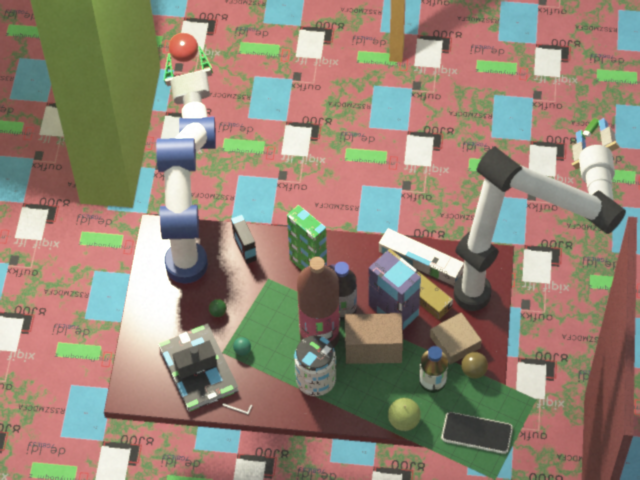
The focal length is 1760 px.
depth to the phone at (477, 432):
12.3 feet.
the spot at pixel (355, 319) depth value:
12.5 feet.
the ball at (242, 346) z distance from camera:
12.6 feet.
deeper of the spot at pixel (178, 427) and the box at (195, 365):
The spot at pixel (178, 427).
